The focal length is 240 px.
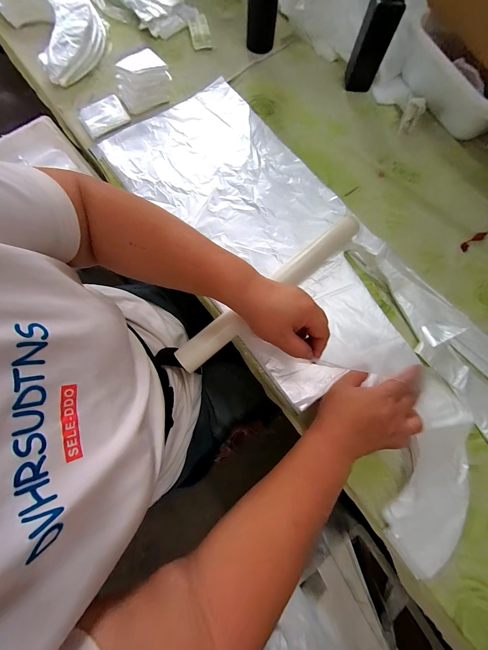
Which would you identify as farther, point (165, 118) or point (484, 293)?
point (165, 118)

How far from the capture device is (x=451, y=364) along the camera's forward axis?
15.17 inches

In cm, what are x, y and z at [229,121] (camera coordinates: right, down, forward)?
(-3.0, -41.4, 49.1)

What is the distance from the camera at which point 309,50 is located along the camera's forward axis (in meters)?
0.555

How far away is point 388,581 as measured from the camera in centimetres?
63.4

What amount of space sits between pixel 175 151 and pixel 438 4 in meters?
0.581

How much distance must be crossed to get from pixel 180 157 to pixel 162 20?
1.245 ft

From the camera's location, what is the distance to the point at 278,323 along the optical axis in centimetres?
28.0

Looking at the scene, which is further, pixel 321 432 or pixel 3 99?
pixel 3 99

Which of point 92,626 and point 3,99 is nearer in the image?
point 92,626

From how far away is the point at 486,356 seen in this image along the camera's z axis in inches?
15.37

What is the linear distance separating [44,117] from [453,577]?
110.7 centimetres

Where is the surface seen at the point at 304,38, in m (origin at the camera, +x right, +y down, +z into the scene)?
(0.137, -0.647, 0.547)

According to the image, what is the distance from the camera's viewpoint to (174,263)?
0.280 m

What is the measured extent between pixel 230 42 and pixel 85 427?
881 millimetres

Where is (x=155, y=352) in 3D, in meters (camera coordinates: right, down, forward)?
(-0.130, 0.040, 0.357)

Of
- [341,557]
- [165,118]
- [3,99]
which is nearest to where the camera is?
[165,118]

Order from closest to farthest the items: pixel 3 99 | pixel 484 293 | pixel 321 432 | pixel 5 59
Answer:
pixel 321 432 < pixel 484 293 < pixel 5 59 < pixel 3 99

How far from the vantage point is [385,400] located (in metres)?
0.301

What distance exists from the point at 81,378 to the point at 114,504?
0.106 meters

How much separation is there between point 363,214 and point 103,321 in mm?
491

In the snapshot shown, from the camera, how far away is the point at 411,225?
0.468 metres

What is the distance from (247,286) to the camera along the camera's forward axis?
0.889 feet
